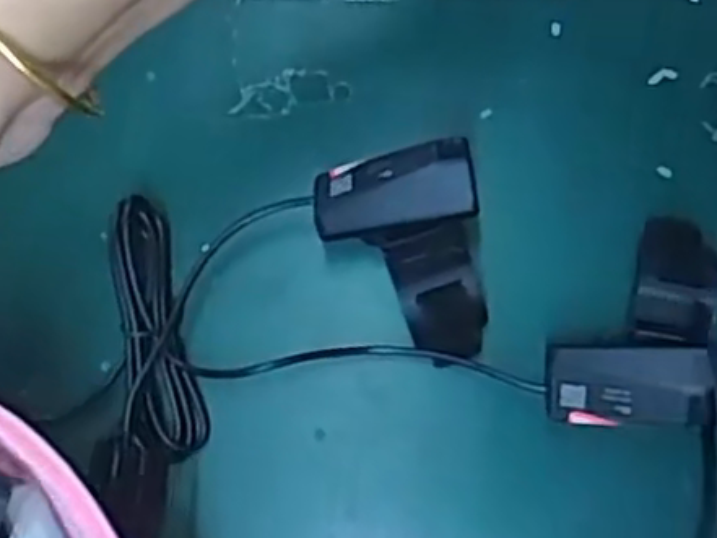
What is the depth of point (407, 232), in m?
0.417
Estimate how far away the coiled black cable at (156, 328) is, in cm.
44.3
